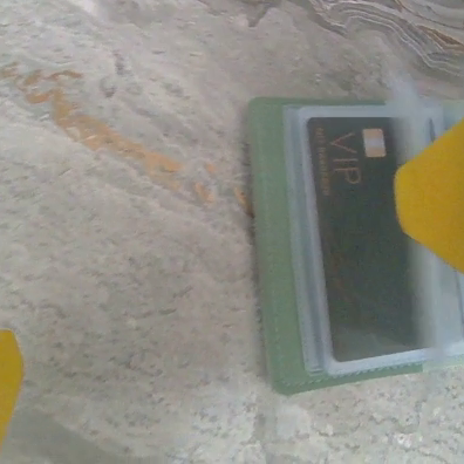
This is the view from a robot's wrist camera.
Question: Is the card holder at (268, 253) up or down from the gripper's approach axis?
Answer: It's down in the gripper's frame.

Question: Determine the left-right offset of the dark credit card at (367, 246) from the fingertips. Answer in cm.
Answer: I'd say 4.2 centimeters right.

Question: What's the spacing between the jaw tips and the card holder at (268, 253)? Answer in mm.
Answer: Close to 70 millimeters.

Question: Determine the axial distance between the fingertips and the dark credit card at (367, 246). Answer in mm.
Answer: About 70 millimeters, forward only.

